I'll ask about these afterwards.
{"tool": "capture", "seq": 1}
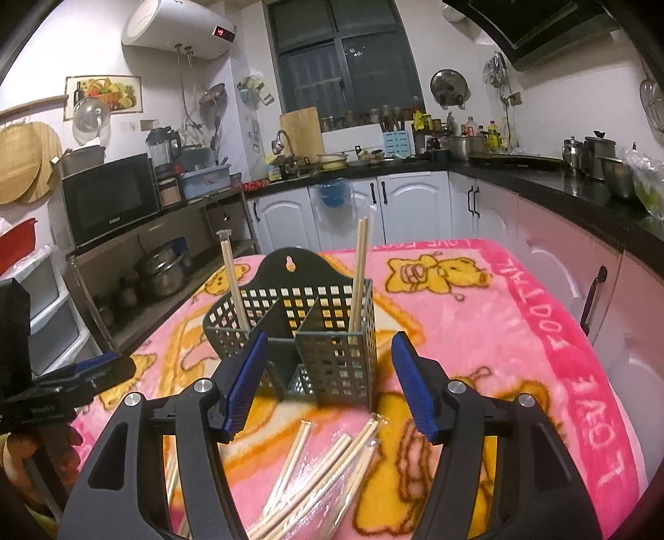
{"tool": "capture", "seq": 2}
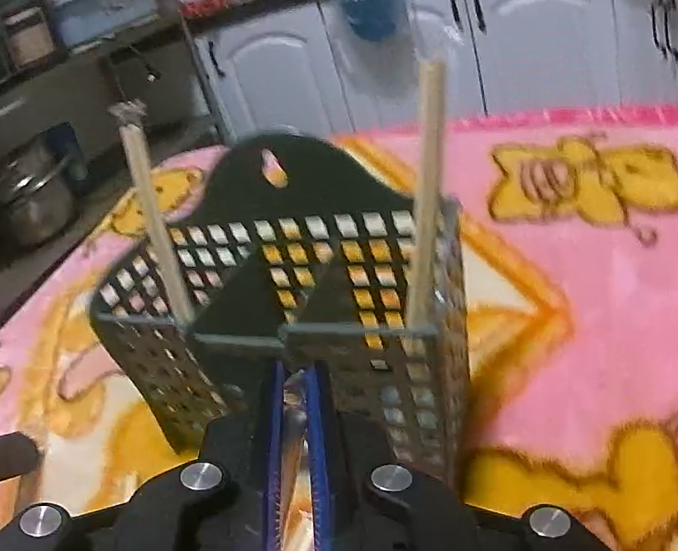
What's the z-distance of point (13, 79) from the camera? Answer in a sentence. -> The camera's distance to point (13, 79) comes out to 872 mm.
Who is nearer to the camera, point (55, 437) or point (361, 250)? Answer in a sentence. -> Between point (55, 437) and point (361, 250), the one that comes first in depth is point (361, 250).
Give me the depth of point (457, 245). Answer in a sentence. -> In this image, the depth of point (457, 245) is roughly 218 mm.
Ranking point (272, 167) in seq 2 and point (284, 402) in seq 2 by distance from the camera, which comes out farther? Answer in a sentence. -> Of the two, point (272, 167) in seq 2 and point (284, 402) in seq 2, the farther is point (272, 167) in seq 2.
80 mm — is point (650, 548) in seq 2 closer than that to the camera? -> no
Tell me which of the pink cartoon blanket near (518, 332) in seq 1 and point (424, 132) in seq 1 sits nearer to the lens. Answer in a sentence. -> Out of the pink cartoon blanket near (518, 332) in seq 1 and point (424, 132) in seq 1, closest to the camera is the pink cartoon blanket near (518, 332) in seq 1.
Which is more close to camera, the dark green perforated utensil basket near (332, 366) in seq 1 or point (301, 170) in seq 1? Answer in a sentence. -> Between the dark green perforated utensil basket near (332, 366) in seq 1 and point (301, 170) in seq 1, the lens is nearest to the dark green perforated utensil basket near (332, 366) in seq 1.
